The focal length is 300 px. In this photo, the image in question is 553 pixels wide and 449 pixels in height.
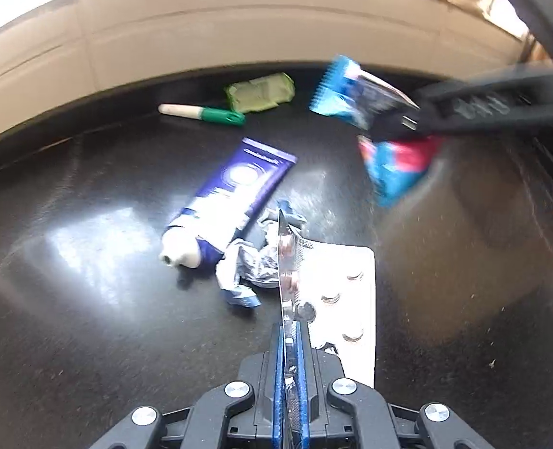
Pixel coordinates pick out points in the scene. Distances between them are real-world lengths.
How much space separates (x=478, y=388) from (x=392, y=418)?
0.587ft

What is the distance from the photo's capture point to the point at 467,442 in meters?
0.04

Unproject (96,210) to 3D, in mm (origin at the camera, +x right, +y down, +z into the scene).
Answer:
(-154, -16, 219)

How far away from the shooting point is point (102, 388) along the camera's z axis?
13.9 cm

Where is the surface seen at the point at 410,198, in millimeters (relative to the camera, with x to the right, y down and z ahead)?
(131, -28, 269)

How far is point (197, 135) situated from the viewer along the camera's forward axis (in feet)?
0.93

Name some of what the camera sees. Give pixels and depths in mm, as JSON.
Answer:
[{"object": "silver foil pill blister strip", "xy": [291, 258], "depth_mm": 137}, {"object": "purple-and-white tube", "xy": [231, 200], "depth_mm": 218}, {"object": "green-capped white marker", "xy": [202, 114], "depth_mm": 282}]

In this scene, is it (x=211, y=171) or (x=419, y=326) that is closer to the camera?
(x=419, y=326)

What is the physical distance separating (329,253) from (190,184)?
0.486 ft

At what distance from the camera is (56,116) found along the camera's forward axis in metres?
0.23

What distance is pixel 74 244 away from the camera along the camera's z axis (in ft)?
0.64

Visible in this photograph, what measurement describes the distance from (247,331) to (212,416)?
11.8cm

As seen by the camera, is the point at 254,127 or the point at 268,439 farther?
the point at 254,127

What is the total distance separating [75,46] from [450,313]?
15.99 inches

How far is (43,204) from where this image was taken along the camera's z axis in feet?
0.71

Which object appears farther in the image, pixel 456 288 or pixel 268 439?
pixel 456 288

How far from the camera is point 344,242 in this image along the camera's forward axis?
0.23m

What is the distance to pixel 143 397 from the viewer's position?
0.14 meters
